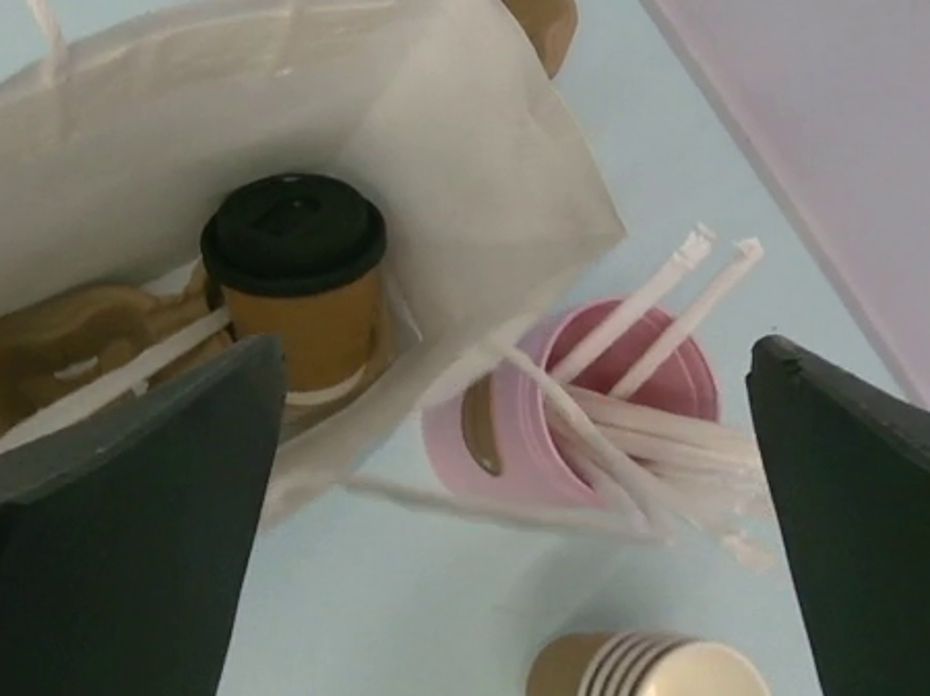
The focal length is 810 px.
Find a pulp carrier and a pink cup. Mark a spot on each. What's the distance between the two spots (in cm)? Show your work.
Pulp carrier: at (27, 356), depth: about 39.0 cm
Pink cup: at (538, 428), depth: about 37.6 cm
Offset in the image plane: about 25.0 cm
Depth offset = 39.0 - 37.6 = 1.4 cm
Total distance = sqrt(offset in the image plane^2 + depth offset^2) = sqrt(25.0^2 + 1.4^2) = 25.0 cm
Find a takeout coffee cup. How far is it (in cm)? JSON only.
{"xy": [296, 325], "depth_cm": 38.7}
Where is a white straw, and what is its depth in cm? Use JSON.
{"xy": [176, 345], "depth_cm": 41.3}
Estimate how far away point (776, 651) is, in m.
0.564
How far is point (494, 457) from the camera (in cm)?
41.7
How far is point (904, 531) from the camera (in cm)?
8.9
